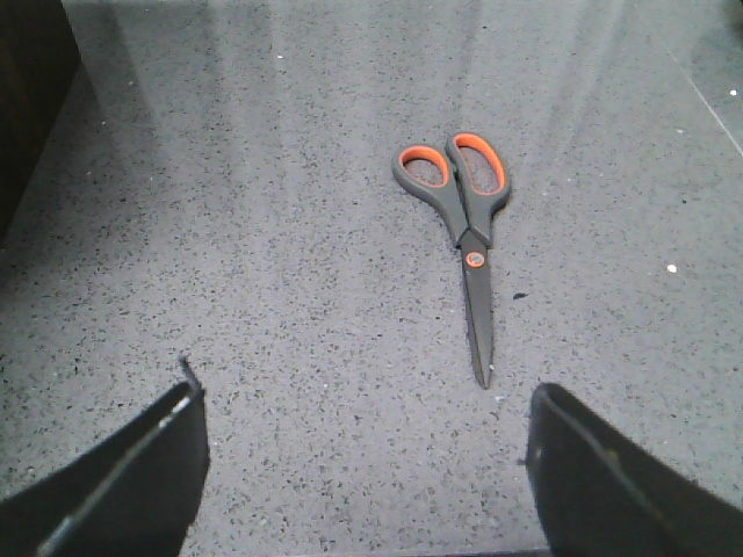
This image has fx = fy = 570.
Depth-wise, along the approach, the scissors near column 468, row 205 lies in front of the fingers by 25.8 centimeters.
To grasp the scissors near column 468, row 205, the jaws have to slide right.
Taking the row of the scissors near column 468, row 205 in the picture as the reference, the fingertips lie below it.
